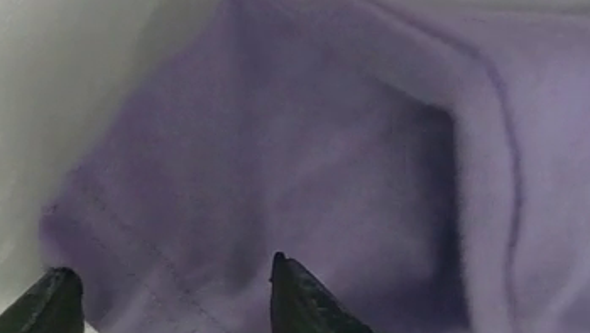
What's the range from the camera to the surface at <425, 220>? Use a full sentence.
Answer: From where the picture was taken, the surface at <425, 220> is about 153 mm away.
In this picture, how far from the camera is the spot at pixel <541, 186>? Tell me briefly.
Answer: The spot at pixel <541, 186> sits 154 mm from the camera.
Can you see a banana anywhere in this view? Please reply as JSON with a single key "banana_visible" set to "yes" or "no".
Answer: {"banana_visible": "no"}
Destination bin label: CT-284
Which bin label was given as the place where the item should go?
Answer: Bin CT-284
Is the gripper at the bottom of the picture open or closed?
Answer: The gripper is open, with a gap between its two dark fingers.
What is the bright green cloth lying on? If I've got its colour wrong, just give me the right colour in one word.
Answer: Purple
